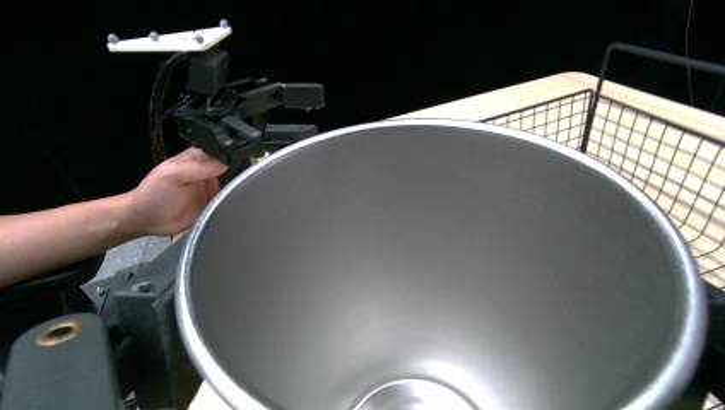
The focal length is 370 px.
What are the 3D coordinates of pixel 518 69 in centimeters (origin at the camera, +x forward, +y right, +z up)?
(124.1, 52.6, 45.6)

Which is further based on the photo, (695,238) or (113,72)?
(113,72)

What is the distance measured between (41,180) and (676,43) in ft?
6.686

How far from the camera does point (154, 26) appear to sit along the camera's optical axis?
3.176ft

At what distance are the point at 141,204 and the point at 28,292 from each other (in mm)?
142

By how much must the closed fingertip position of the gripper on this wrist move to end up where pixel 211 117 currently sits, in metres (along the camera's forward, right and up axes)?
(0.197, -0.135, 0.080)

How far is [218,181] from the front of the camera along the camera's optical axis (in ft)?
1.242

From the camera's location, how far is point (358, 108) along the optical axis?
1149 mm

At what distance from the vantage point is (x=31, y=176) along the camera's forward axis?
1104 mm

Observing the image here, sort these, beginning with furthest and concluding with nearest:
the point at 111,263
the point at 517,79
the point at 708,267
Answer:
the point at 111,263 > the point at 517,79 > the point at 708,267

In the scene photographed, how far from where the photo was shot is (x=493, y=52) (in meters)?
1.180

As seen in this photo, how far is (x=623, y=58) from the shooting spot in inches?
52.91

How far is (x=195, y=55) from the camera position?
0.294m

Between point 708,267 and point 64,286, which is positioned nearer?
point 708,267

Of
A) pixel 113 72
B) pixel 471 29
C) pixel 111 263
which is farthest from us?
pixel 111 263

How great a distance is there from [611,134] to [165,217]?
1.560 feet

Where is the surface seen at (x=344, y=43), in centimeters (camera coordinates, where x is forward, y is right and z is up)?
(104.3, -4.9, 45.4)

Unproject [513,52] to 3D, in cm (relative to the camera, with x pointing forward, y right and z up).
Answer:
(119.9, 49.2, 49.6)

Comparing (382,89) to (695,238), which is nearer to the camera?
(695,238)

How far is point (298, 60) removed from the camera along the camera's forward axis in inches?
40.68

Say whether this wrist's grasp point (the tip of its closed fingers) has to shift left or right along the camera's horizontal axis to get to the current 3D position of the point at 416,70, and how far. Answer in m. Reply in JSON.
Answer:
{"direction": "right", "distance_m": 0.157}

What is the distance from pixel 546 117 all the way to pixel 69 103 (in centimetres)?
120.0

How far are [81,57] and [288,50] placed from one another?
1.779 feet

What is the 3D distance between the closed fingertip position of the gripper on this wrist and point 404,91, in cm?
111.6

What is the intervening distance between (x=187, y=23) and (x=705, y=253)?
1132 millimetres

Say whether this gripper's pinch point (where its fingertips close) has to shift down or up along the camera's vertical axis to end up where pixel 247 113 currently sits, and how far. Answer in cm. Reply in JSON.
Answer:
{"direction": "up", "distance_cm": 9.2}

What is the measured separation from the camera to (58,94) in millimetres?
1009
